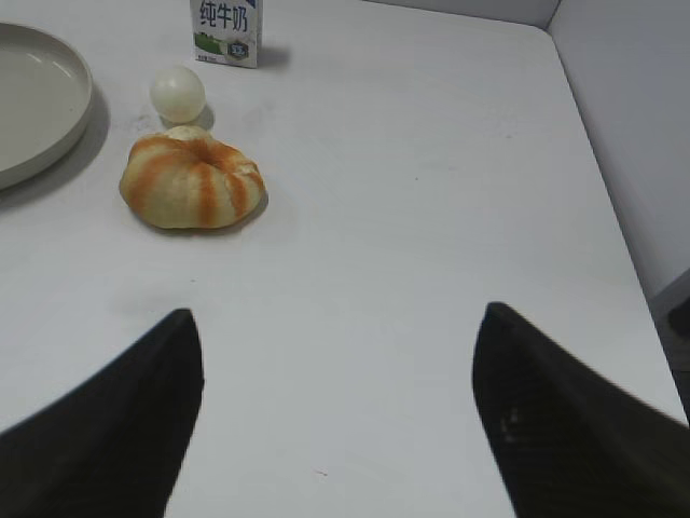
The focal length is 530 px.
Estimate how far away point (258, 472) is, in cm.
31.6
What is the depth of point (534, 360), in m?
0.093
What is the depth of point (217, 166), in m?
0.437
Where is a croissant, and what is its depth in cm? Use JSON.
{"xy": [185, 180], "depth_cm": 38.9}
